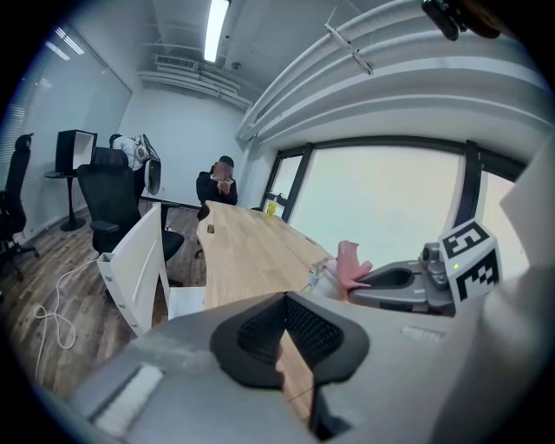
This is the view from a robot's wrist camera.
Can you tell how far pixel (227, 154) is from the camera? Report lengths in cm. 277.6
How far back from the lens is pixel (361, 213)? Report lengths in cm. 101.0
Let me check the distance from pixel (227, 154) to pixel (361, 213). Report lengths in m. 3.082
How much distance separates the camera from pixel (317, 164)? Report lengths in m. 1.503
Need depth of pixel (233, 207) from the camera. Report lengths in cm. 117.0
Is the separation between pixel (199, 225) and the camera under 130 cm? yes
